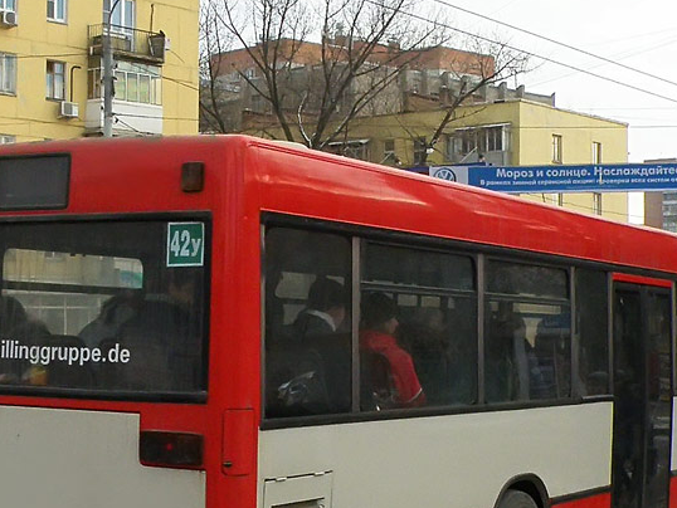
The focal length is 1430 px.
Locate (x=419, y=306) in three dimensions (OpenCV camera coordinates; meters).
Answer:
(0.43, 0.28, 7.56)

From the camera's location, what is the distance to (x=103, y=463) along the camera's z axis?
6.27 m

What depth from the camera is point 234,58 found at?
56.1 metres

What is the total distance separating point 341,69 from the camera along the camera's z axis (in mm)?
50637

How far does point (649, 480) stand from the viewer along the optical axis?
1063 centimetres

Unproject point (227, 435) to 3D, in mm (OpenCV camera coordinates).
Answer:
(-473, 772, 6039)

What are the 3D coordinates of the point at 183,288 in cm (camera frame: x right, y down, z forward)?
(-68, 15, 628)

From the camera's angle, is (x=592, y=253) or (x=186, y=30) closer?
(x=592, y=253)

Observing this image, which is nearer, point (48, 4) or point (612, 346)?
point (612, 346)

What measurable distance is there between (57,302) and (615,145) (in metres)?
66.4

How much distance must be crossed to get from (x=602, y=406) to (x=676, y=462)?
5.89 feet

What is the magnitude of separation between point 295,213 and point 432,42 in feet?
144

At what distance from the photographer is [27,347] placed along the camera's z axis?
21.6 feet

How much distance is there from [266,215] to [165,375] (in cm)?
84

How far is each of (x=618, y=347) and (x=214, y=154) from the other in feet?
15.6

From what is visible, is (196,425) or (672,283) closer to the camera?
(196,425)

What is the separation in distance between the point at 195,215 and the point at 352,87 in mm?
46303

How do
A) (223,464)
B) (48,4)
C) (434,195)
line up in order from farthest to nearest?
(48,4) > (434,195) > (223,464)

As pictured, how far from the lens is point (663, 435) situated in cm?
1091

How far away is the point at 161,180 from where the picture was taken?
21.0ft

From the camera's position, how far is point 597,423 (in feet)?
31.6

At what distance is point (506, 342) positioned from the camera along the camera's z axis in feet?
27.9

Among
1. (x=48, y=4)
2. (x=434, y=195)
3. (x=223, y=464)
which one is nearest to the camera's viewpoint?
(x=223, y=464)
